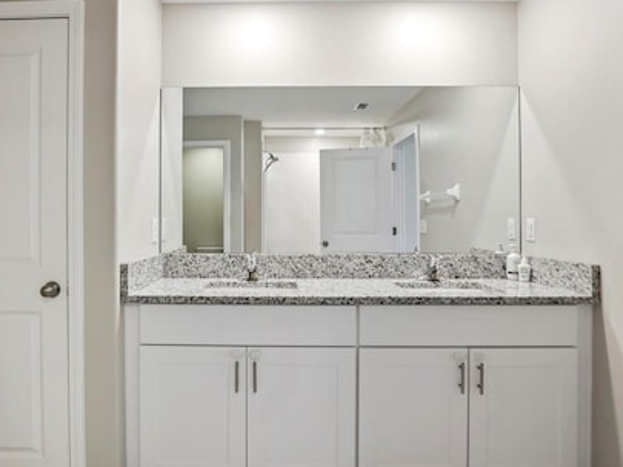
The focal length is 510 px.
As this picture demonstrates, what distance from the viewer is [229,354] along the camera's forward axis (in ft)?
6.67

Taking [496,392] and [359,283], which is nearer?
[496,392]

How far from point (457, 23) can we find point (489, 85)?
35cm

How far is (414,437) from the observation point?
81.7 inches

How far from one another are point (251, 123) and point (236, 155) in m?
0.19

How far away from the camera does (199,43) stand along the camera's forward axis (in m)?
2.55

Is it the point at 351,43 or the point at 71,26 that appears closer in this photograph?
the point at 71,26

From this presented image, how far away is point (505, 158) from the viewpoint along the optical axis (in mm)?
2668

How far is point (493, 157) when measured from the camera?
2675mm

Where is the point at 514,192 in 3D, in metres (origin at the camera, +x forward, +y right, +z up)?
(2.64, 1.01, 0.20)

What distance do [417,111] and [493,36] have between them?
53 centimetres

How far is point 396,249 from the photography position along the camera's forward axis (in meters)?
2.66

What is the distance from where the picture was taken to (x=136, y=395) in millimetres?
2020

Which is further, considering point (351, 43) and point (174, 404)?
point (351, 43)

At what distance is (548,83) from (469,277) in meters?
0.98

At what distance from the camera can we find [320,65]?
8.53 ft

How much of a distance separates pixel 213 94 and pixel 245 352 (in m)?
1.33

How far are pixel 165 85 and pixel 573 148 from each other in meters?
1.90

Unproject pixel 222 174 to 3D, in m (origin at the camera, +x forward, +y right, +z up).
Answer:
(2.63, -0.47, 0.31)

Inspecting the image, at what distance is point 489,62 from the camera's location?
8.70 ft

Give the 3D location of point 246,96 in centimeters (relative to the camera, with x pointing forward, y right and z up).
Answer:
(259, -34, 71)
